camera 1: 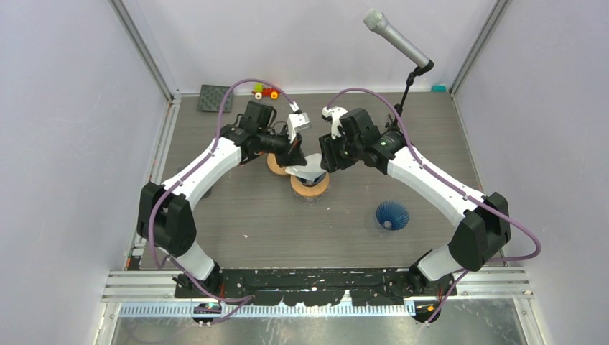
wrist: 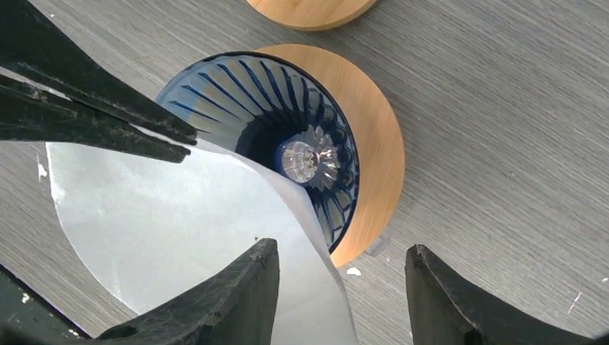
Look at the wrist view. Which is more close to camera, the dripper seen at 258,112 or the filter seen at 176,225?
The filter.

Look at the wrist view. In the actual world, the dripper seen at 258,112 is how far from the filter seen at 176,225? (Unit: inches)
About 3.4 in.

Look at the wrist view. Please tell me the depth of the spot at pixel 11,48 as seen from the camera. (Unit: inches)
About 4.0 in.

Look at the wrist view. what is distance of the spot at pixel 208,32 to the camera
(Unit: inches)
About 13.6 in.

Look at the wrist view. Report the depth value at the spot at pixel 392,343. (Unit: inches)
About 12.5 in.

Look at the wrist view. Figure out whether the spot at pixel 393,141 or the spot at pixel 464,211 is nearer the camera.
The spot at pixel 393,141.

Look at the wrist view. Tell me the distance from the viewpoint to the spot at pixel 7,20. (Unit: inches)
About 4.0 in.

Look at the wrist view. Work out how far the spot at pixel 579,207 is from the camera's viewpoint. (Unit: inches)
About 10.8 in.

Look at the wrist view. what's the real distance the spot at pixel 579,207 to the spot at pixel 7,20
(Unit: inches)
About 12.0 in.

